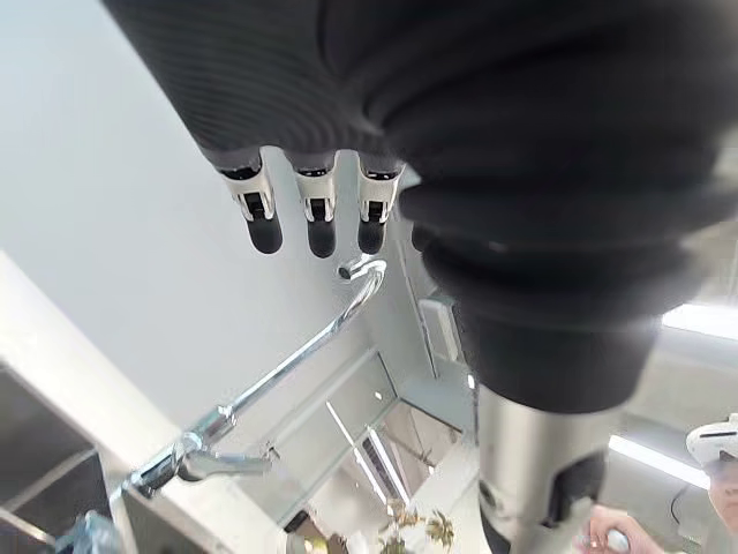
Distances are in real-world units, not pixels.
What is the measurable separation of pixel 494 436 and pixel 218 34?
10.4 cm

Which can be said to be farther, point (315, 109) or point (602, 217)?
point (315, 109)

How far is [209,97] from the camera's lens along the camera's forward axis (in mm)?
78

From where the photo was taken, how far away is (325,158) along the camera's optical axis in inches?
4.60

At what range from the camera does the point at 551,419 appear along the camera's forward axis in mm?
78

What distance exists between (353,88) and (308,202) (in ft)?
0.398

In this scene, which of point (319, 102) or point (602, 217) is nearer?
point (602, 217)

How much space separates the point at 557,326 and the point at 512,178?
0.027m

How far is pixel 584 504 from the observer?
92 mm

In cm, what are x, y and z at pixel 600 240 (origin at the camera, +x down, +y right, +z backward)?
(-0.6, 3.3, -5.3)

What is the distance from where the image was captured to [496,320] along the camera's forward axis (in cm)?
6.8

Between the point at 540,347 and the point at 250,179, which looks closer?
the point at 540,347

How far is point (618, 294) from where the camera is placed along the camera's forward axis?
57 millimetres

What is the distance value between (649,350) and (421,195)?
5.5 centimetres

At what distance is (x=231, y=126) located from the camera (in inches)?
3.38

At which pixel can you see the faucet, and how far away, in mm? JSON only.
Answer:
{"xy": [288, 368], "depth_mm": 506}

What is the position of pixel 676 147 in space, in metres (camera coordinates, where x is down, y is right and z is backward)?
(-0.018, 0.040, -0.047)

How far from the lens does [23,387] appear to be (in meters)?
0.369
